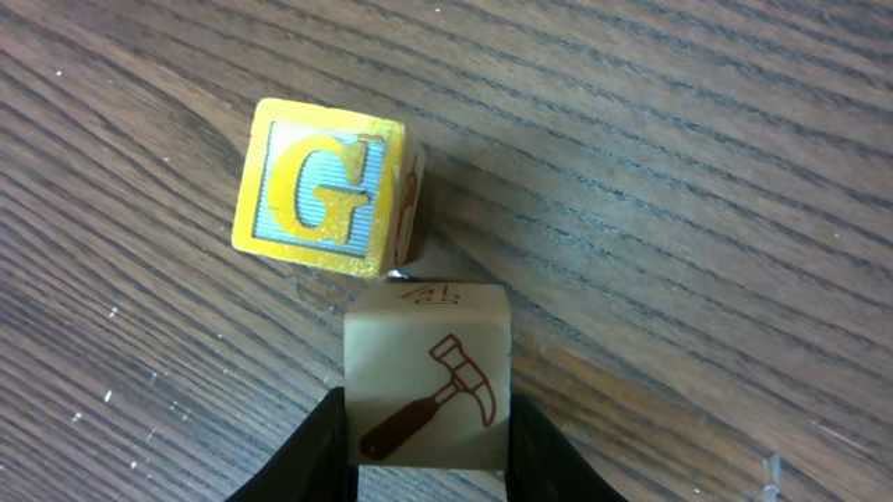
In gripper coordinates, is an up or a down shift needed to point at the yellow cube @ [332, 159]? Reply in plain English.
In the gripper frame, the vertical direction toward the yellow cube @ [332, 159] is up.
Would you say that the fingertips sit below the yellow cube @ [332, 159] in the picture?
Yes.
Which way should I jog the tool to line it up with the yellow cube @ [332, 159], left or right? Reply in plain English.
With respect to the fingers, the yellow cube @ [332, 159] is located on the left.
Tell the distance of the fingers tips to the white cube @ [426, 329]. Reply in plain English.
The white cube @ [426, 329] is located 25 millimetres from the end effector's fingertips.
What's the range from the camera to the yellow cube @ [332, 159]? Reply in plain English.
The camera is separated from the yellow cube @ [332, 159] by 84 millimetres.
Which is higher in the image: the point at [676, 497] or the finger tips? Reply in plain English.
In the image, the finger tips appear higher than the point at [676, 497].
